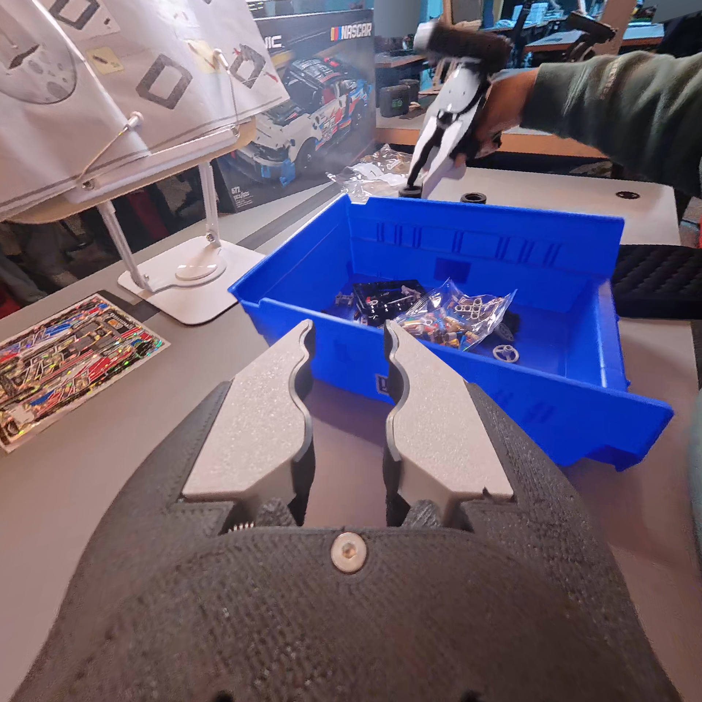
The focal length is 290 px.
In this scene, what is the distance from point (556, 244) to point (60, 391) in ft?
1.743

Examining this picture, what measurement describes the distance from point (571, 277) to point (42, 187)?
1.588ft

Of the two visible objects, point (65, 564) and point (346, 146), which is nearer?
point (65, 564)

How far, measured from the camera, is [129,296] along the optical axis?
16.83 inches

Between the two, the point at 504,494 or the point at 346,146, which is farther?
the point at 346,146

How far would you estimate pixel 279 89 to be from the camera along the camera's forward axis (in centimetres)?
43.3

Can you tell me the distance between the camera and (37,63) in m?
0.234

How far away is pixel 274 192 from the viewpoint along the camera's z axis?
631mm

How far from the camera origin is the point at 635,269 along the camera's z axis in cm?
34.2

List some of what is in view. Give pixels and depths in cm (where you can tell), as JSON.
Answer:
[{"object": "instruction booklet", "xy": [114, 76], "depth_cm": 28.0}, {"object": "blue bin", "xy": [475, 243], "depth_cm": 32.4}, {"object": "white stand", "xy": [189, 280], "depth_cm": 42.6}, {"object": "black mat", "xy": [657, 280], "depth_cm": 32.5}, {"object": "black assembly", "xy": [387, 300], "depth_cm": 34.7}, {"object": "grey steering wheel", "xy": [505, 353]}]

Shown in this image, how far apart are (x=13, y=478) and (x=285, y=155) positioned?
0.636 m

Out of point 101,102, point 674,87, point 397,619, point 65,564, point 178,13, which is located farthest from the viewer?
point 178,13

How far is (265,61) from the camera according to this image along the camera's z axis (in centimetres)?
41.3

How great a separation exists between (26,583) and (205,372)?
0.188 metres

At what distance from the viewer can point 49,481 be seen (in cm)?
24.4

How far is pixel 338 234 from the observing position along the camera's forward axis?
0.361m

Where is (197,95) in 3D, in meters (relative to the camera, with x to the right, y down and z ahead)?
(-0.174, -0.289, 0.333)

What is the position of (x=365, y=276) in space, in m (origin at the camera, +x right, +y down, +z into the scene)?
(0.020, -0.103, 0.409)
